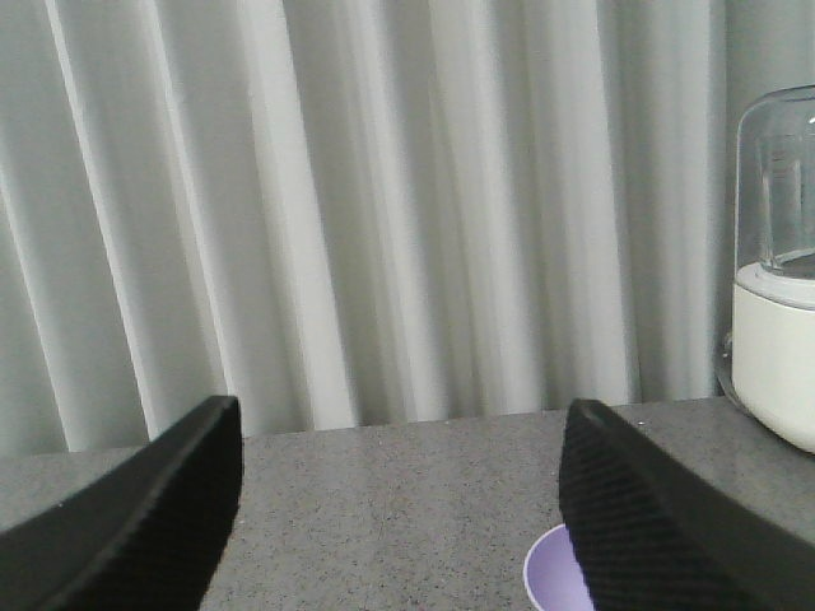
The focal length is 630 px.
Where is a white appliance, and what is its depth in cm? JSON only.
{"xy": [773, 289], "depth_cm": 64.7}
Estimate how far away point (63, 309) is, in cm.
87.9
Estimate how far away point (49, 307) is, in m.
0.869
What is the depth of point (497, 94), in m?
0.734
